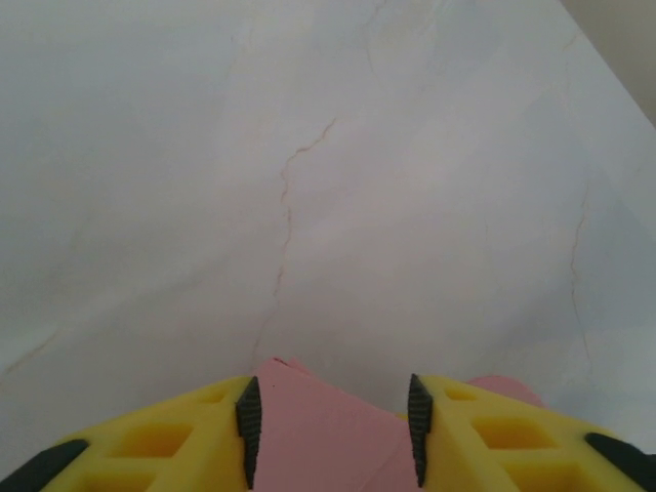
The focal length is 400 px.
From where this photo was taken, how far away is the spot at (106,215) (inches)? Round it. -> 9
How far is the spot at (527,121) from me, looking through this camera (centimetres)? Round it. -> 40
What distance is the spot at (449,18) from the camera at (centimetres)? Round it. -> 42
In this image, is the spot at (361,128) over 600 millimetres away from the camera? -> no
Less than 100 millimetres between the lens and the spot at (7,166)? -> no
